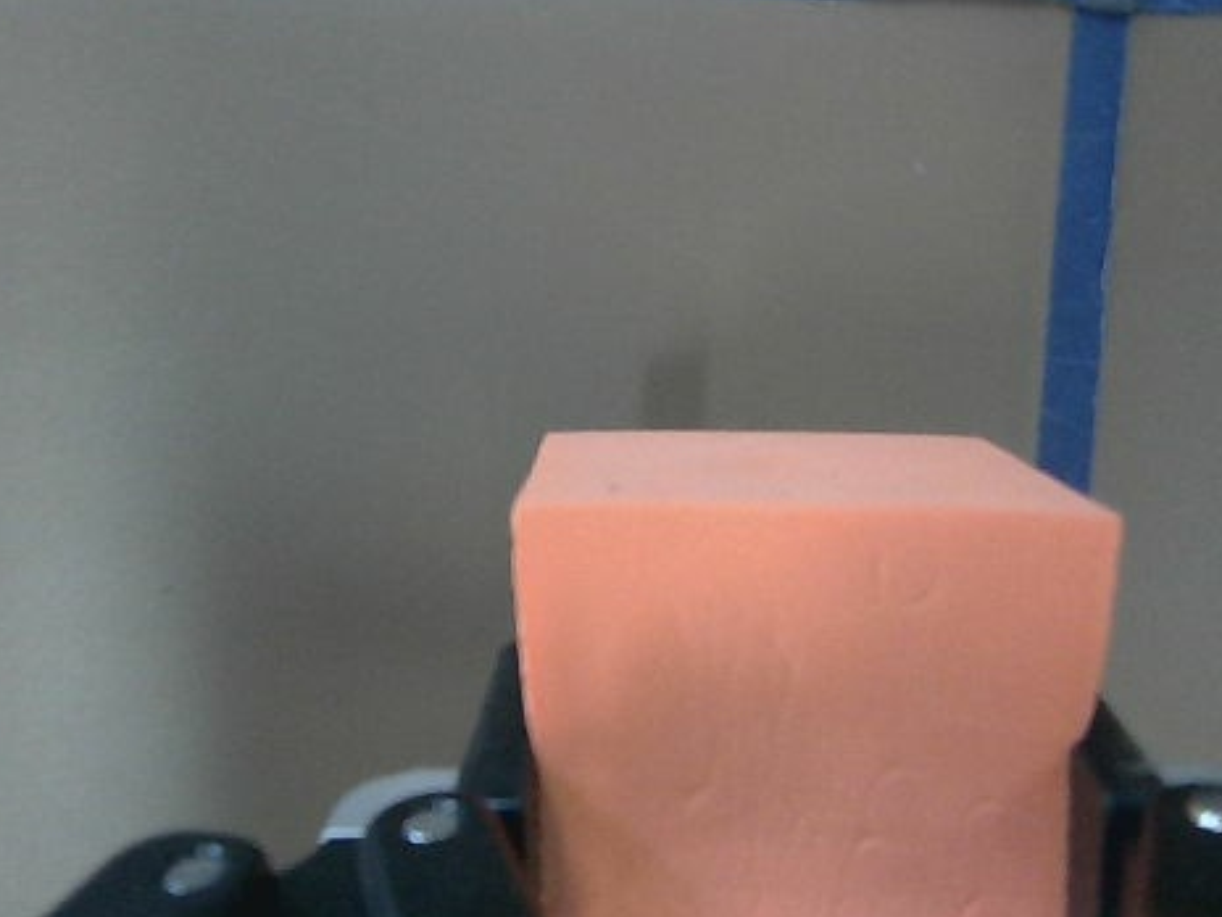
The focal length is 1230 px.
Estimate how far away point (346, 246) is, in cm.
21.1
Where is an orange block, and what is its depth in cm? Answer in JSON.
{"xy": [812, 652], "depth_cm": 12.6}
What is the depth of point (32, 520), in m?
0.215
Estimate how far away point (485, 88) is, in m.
0.209
